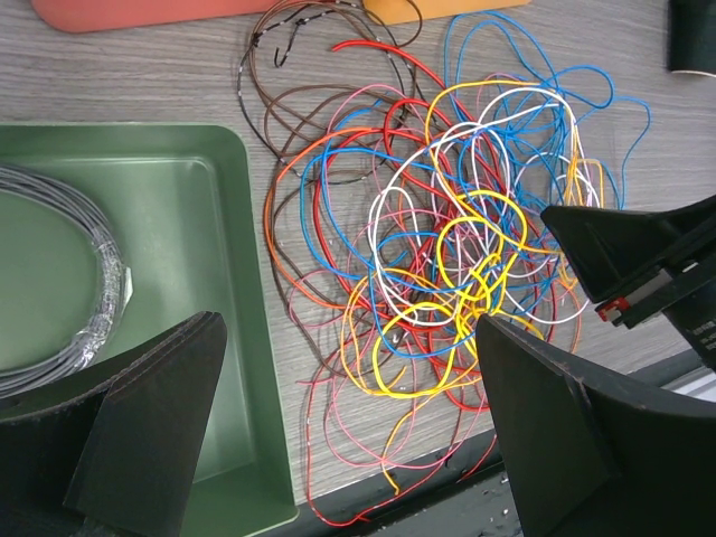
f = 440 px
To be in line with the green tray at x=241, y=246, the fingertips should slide 2.3 inches to the left.
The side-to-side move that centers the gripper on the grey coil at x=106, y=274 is 4.9 inches to the left.
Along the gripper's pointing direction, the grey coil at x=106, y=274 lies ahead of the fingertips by 2.4 inches.
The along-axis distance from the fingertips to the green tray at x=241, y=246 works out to 3.2 inches.
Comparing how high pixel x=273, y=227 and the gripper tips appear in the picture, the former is higher.
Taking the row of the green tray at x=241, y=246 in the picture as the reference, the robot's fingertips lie below it.
